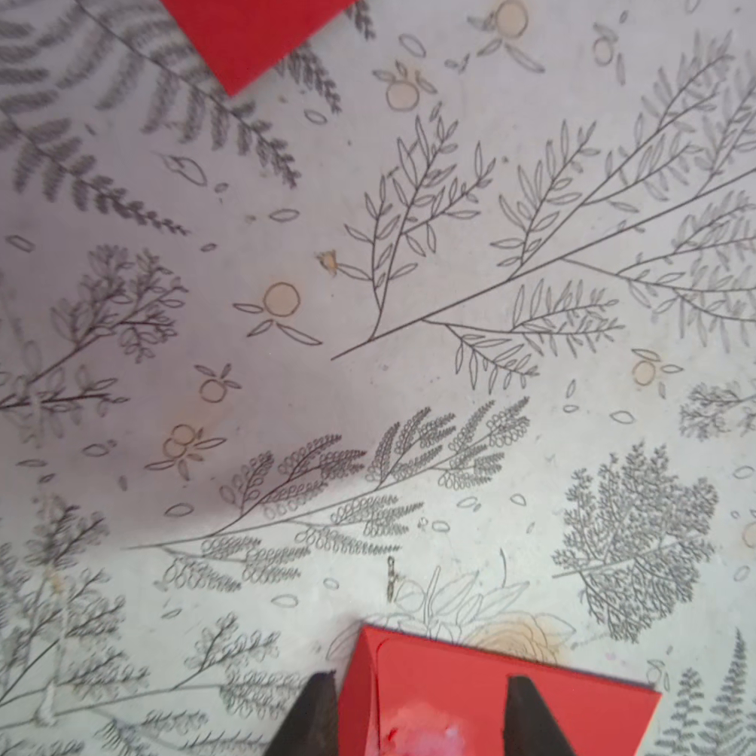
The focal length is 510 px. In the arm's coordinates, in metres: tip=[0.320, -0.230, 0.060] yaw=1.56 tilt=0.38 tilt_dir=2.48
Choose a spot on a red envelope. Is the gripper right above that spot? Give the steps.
Red envelope: at (423, 695)
Going straight down, the gripper lands at: (391, 561)
Offset right in the picture: about 0.009 m
Offset up in the picture: about -0.041 m
Picture right, in the arm's axes = (cos(yaw), sin(yaw)) = (cos(1.56), sin(1.56)) = (0.011, 1.000)
Picture up, in the arm's axes = (-sin(yaw), cos(yaw)) = (-1.000, 0.011)
Move = offset right * picture right + offset up * picture up = 0.009 * (0.011, 1.000) + (-0.041) * (-1.000, 0.011) = (0.041, 0.009) m
Goal = tip + move = (0.320, -0.230) + (0.041, 0.009) = (0.361, -0.221) m
Distance to move = sqrt(0.041^2 + 0.009^2) = 0.042 m
Lined up (within 0.02 m)? 0.042 >= 0.02, so no
